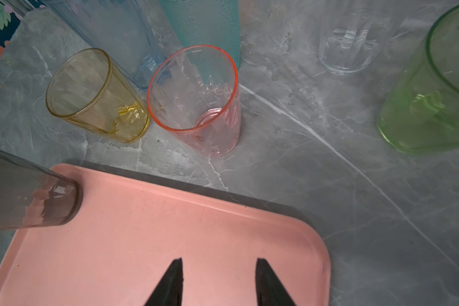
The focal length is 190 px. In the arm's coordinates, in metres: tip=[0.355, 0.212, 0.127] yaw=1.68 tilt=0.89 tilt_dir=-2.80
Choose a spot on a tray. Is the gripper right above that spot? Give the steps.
Tray: at (78, 276)
Where the gripper would land: (244, 255)
Gap right in the image: about -0.203 m
Gap up in the image: about -0.022 m
Image right, in the arm's axes = (cos(yaw), sin(yaw)) = (cos(1.68), sin(1.68)) = (-0.109, 0.994)
Image up, in the arm's axes = (-sin(yaw), cos(yaw)) = (-0.994, -0.109)
Move = gap right * image right + gap up * image up = -0.203 * (-0.109, 0.994) + (-0.022) * (-0.994, -0.109) = (0.044, -0.199) m
Target = tip + move = (0.355, 0.212) + (0.044, -0.199) = (0.399, 0.013) m
Length of the move = sqrt(0.044^2 + (-0.199)^2) = 0.204 m
Lined up (within 0.02 m)? 0.204 >= 0.02, so no
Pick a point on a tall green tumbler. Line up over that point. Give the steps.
Tall green tumbler: at (427, 120)
Where the gripper would land: (244, 255)
Gap right in the image: about 0.146 m
Gap up in the image: about 0.087 m
Image right, in the arm's axes = (cos(yaw), sin(yaw)) = (cos(1.68), sin(1.68)) = (-0.109, 0.994)
Image up, in the arm's axes = (-sin(yaw), cos(yaw)) = (-0.994, -0.109)
Move = gap right * image right + gap up * image up = 0.146 * (-0.109, 0.994) + 0.087 * (-0.994, -0.109) = (-0.102, 0.136) m
Target = tip + move = (0.355, 0.212) + (-0.102, 0.136) = (0.253, 0.348) m
Length of the move = sqrt((-0.102)^2 + 0.136^2) = 0.170 m
Already lined up (within 0.02 m)? 0.170 >= 0.02, so no
